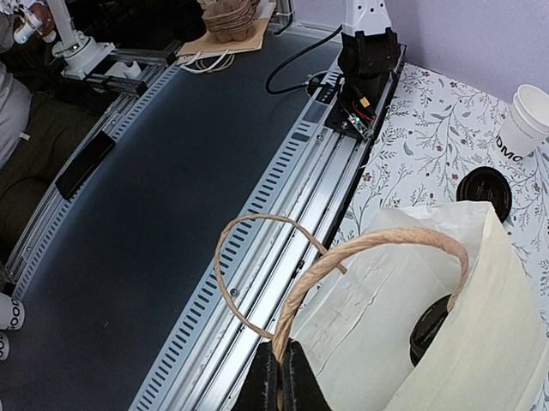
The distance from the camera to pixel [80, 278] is 41.5 cm.
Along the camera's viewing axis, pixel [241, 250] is 40.2 cm out.
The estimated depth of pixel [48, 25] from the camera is 60.6 cm.
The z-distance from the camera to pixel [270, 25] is 64.3 cm.
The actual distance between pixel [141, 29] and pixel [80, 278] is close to 284.3 cm.
